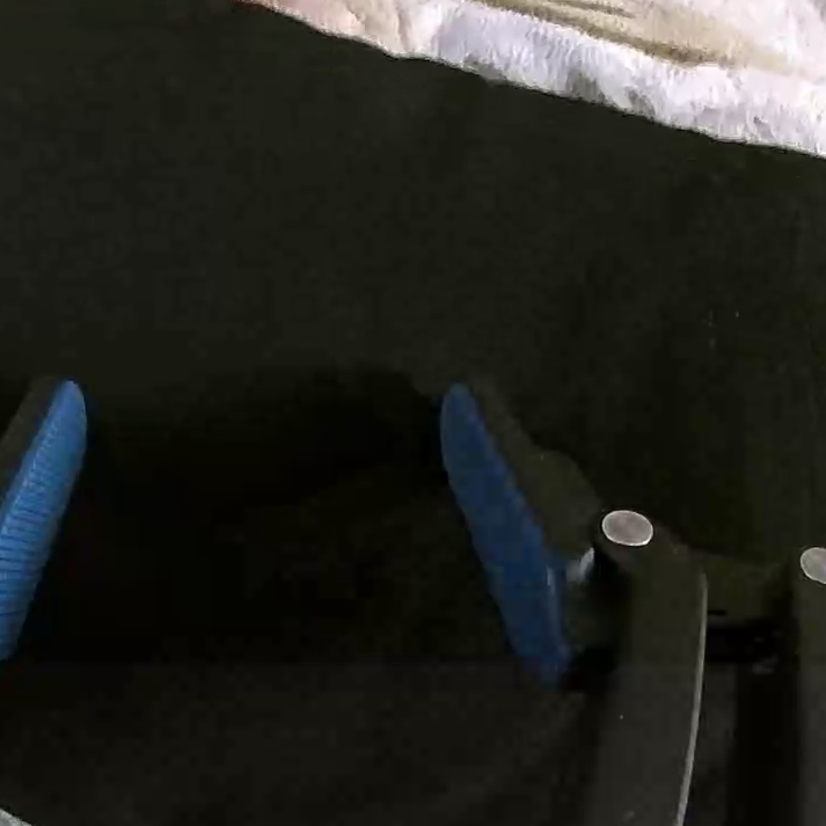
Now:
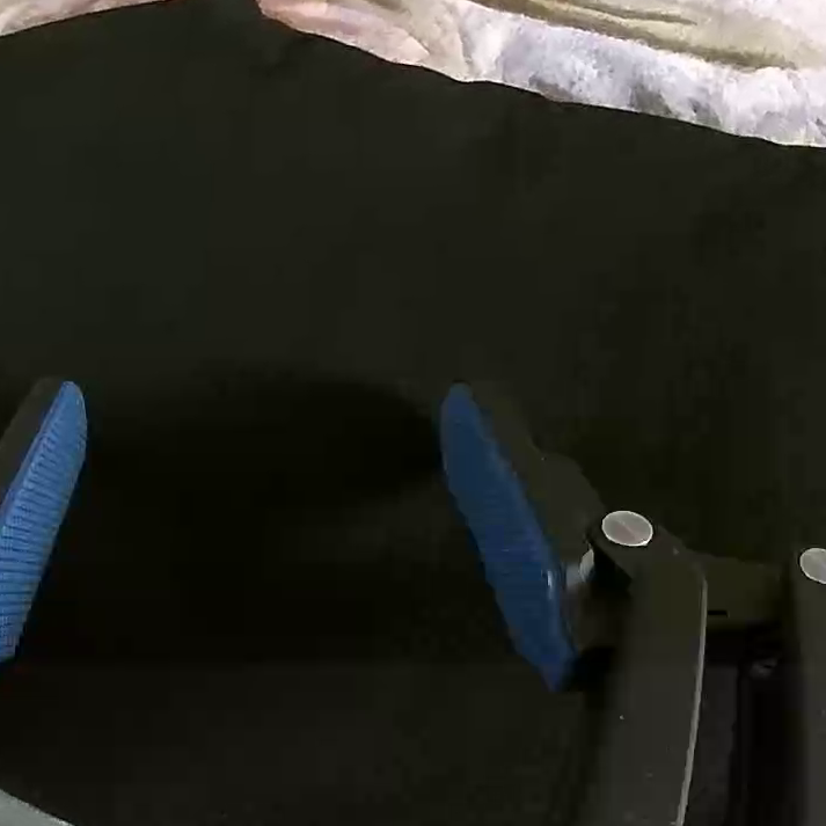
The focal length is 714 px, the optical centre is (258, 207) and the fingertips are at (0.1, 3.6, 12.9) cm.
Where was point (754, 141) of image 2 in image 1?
[691, 135]
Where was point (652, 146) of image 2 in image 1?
[596, 135]
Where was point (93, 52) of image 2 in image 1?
[31, 12]
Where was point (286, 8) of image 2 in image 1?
out of view
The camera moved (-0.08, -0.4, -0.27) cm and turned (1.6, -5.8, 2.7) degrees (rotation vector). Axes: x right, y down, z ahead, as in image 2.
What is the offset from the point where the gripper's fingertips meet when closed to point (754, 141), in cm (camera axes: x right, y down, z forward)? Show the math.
Match in image 1: (691, 135)
Lens distortion: too large to triangulate
Depth ≈ 17.1 cm
Right of the camera ≈ 14.5 cm
Down from the camera ≈ -1.9 cm
From the fingertips = (right, down, depth) - fingertips = (14.5, -1.9, 17.1) - (0.1, 3.6, 12.9) = (14.4, -5.5, 4.2) cm
Between the fingers? no
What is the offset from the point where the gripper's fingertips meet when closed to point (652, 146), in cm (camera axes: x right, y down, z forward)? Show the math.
Match in image 1: (596, 135)
Lens distortion: too large to triangulate
Depth ≈ 17.6 cm
Right of the camera ≈ 10.9 cm
Down from the camera ≈ -1.7 cm
From the fingertips = (right, down, depth) - fingertips = (10.9, -1.7, 17.6) - (0.1, 3.6, 12.9) = (10.8, -5.3, 4.7) cm
Between the fingers? no
